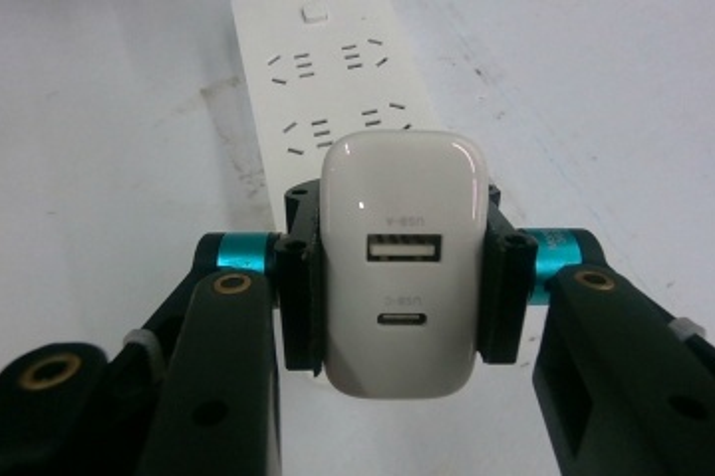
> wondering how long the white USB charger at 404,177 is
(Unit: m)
Approx. 0.060 meters.
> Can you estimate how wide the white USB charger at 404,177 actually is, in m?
Approx. 0.033 meters.
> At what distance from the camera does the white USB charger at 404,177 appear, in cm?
Approx. 9.0 centimeters.
